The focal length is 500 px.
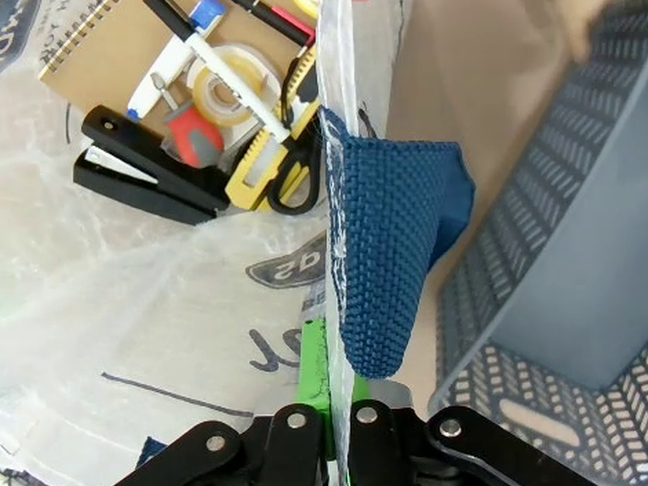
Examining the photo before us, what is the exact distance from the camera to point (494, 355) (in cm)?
39.3

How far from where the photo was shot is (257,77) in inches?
12.27

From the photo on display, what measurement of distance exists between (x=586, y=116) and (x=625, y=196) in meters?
0.123

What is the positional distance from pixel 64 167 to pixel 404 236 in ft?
1.213

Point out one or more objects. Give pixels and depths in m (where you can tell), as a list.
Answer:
- spiral notebook (117,17)
- black stapler (139,167): 0.327 m

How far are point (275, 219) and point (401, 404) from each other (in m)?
0.228

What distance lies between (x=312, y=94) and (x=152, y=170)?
4.74 inches

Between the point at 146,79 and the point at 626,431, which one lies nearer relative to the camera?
the point at 146,79

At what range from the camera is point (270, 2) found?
0.316 meters

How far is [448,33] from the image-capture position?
31.3 cm

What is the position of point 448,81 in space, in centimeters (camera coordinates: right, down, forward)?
(8.7, -11.0, 32.6)

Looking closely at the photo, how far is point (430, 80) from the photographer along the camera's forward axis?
0.327m

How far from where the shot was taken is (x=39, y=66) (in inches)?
13.69

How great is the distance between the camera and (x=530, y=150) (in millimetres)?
325

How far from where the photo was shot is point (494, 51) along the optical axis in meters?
0.313

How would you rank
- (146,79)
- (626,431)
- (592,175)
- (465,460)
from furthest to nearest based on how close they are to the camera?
(626,431) → (146,79) → (592,175) → (465,460)

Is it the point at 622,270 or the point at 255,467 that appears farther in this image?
the point at 622,270

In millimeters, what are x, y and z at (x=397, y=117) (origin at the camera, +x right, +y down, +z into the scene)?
(52, -87, 340)
